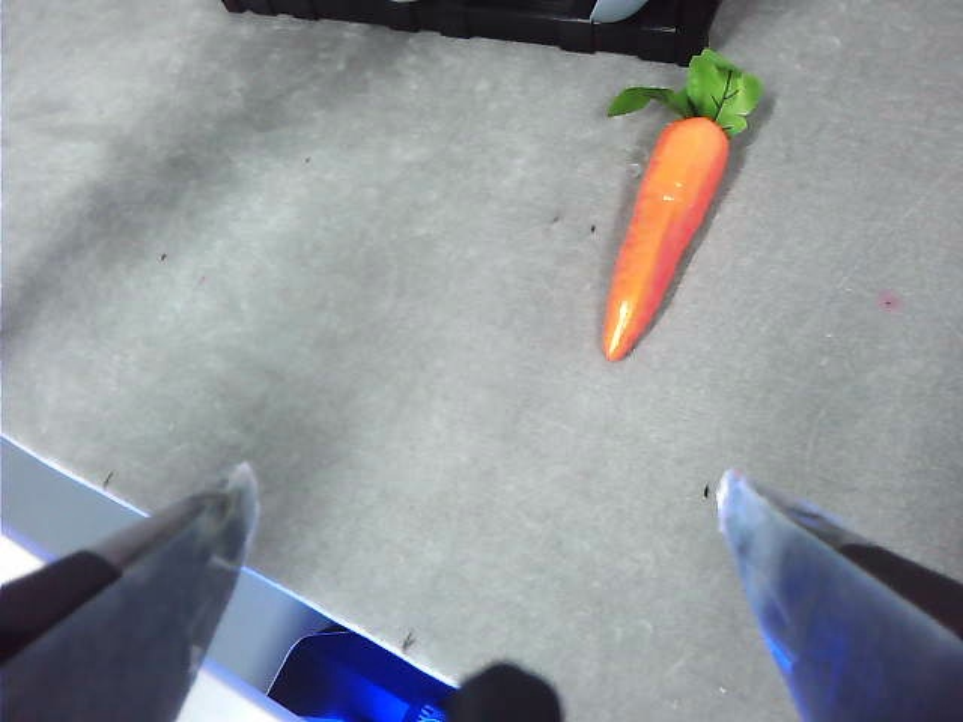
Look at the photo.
(1) In the wrist view, how should the gripper be shifted to sit in line with the carrot @ (662, 226), in mm?
Solution: Right by 89 mm; up by 8 mm
(2) Tell me how much farther the gripper must advance to line up with the carrot @ (662, 226). (Unit: mm)
Solution: 242 mm
